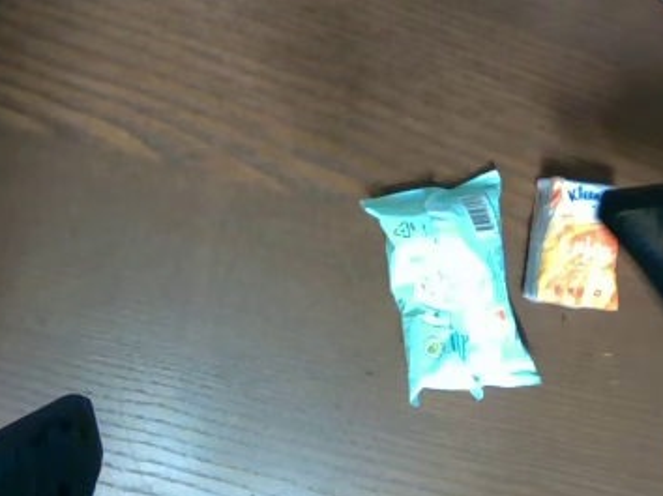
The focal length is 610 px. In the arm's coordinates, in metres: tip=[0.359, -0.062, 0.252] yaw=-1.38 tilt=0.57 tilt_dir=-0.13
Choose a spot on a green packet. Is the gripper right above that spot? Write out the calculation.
Green packet: at (441, 223)
Where the gripper would land: (292, 311)
Error right in the picture ≈ 0.078 m
Error up in the picture ≈ 0.050 m
Picture right, in the arm's axes = (cos(yaw), sin(yaw)) = (cos(-1.38), sin(-1.38)) = (0.190, -0.982)
Picture up, in the arm's axes = (-sin(yaw), cos(yaw)) = (0.982, 0.190)
Move = error right × picture right + error up × picture up = 0.078 × (0.190, -0.982) + 0.050 × (0.982, 0.190) = (0.064, -0.067) m
New position = tip + move = (0.359, -0.062) + (0.064, -0.067) = (0.423, -0.129) m
Distance to move = √(0.064² + (-0.067)²) = 0.093 m
Lined up (within 0.02 m)? 0.093 ≥ 0.02, so no
